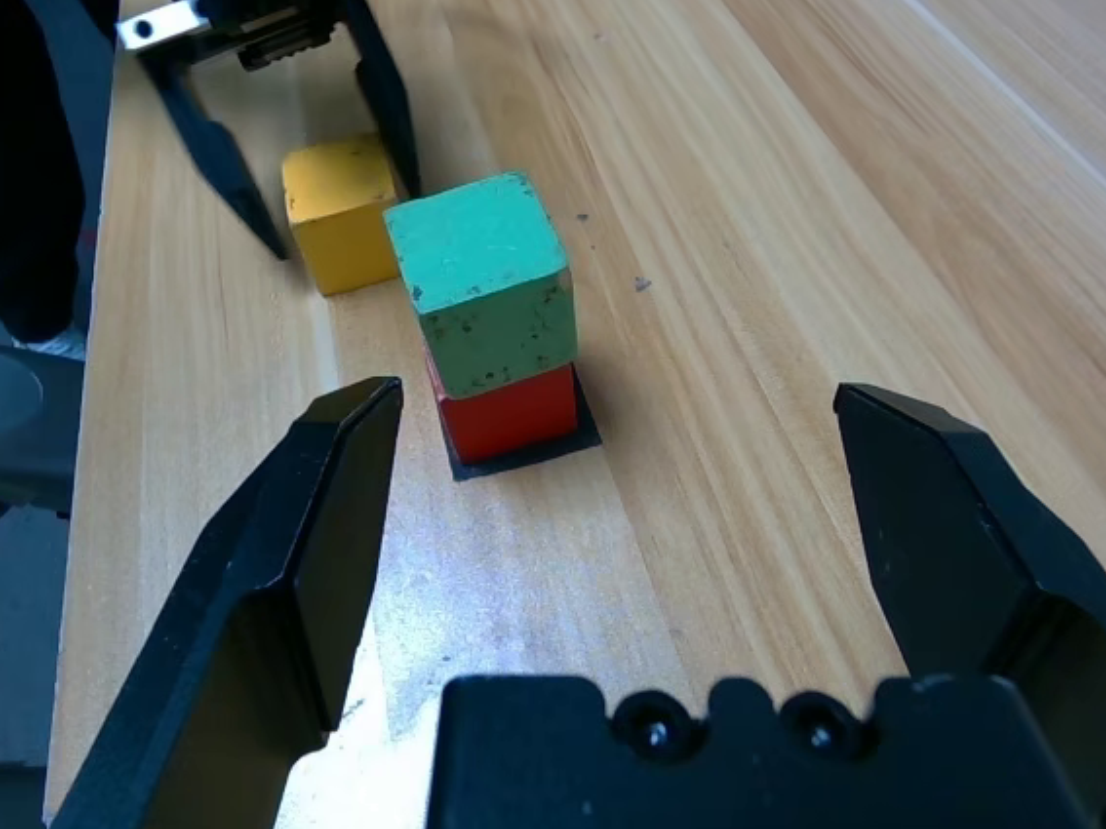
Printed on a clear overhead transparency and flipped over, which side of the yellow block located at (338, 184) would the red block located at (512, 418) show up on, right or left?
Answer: left
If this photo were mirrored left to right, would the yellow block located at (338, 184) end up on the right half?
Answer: yes
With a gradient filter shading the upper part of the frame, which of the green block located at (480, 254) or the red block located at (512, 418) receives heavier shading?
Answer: the green block
